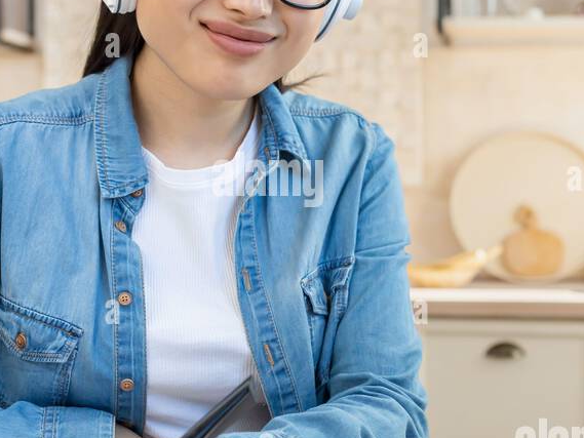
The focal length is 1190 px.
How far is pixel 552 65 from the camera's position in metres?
3.34

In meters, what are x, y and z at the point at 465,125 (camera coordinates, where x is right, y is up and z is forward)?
(0.49, 0.26, 3.38)

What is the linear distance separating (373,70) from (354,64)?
0.05 meters

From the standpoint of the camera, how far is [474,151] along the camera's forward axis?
3.33 metres

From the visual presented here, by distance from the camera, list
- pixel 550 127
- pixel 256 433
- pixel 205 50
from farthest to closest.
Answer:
pixel 550 127 > pixel 205 50 > pixel 256 433

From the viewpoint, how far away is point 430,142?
3393 millimetres

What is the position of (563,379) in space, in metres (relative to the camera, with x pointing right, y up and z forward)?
(0.61, -0.36, 2.70)

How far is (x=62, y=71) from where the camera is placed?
11.2 ft

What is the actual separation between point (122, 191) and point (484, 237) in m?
2.11

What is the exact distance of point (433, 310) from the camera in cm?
273

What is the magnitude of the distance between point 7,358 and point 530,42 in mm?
2367

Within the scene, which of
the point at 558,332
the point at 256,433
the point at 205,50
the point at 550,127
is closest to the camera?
the point at 256,433

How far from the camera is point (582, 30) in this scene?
3.22 meters

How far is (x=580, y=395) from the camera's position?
2.69m

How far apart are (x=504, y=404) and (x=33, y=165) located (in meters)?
1.68

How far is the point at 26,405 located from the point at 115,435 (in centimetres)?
9

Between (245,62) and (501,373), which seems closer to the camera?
(245,62)

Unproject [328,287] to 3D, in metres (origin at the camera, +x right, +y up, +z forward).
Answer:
(0.04, -0.08, 1.35)

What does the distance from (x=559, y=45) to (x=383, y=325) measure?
2223 mm

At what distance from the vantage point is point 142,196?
1336mm

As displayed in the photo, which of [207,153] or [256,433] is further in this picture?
[207,153]

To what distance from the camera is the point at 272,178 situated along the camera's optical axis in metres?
1.37

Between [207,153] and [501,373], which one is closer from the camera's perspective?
[207,153]
